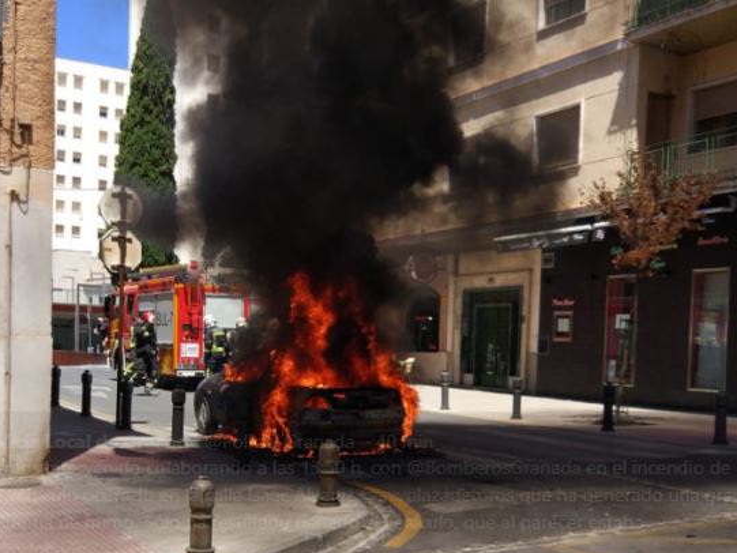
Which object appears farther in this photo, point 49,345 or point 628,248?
point 628,248

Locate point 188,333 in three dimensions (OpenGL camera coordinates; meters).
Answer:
(-3.66, -1.15, -17.55)

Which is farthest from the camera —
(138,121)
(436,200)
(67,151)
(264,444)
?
(67,151)

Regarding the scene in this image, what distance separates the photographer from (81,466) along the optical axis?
850cm

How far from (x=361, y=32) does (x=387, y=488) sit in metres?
6.00

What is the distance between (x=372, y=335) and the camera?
9930 mm

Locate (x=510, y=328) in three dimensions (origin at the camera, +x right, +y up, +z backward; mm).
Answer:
(3520, -1302, -21452)

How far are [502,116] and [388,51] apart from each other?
8076mm

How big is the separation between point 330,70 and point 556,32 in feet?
31.0

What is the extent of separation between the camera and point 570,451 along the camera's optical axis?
10.6 meters

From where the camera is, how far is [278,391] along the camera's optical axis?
9.10 metres

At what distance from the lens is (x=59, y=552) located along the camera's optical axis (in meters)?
5.61

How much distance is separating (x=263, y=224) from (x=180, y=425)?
2693 mm

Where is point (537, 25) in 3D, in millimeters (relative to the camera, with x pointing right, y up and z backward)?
(3778, 5622, -19235)

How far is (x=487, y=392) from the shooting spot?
2126 centimetres

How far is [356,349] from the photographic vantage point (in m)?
9.76

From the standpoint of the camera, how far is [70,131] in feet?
239

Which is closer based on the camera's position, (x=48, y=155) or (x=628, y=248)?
(x=48, y=155)

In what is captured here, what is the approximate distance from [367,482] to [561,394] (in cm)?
1210

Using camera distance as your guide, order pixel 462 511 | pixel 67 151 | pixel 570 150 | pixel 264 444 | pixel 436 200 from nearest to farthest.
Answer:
pixel 462 511
pixel 264 444
pixel 436 200
pixel 570 150
pixel 67 151

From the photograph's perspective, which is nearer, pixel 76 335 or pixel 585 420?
pixel 585 420

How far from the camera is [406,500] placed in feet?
24.2

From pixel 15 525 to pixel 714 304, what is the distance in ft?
44.5
